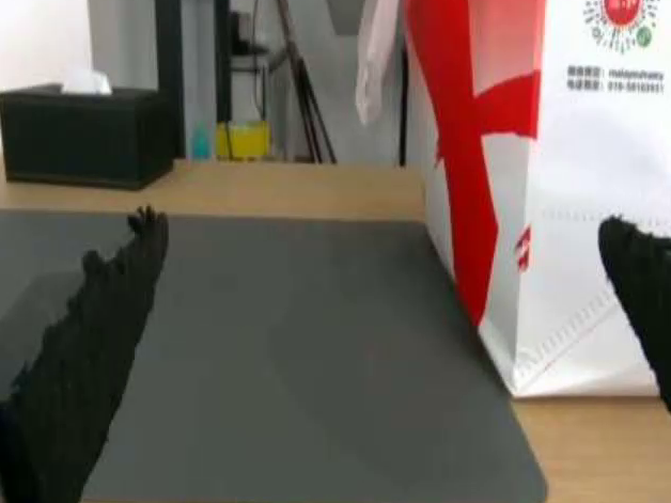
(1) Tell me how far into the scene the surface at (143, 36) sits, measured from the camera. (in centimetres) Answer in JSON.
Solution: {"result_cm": 104.6}
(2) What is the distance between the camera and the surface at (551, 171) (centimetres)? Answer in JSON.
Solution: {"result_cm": 32.5}
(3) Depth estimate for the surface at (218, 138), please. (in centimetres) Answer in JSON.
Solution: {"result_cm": 111.1}
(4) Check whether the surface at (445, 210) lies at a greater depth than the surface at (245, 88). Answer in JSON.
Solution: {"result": false}
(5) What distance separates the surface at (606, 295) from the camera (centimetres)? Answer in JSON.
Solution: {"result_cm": 33.7}
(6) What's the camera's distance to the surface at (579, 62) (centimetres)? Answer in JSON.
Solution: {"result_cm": 31.3}
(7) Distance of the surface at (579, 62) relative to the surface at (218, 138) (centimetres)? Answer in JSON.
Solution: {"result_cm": 89.7}
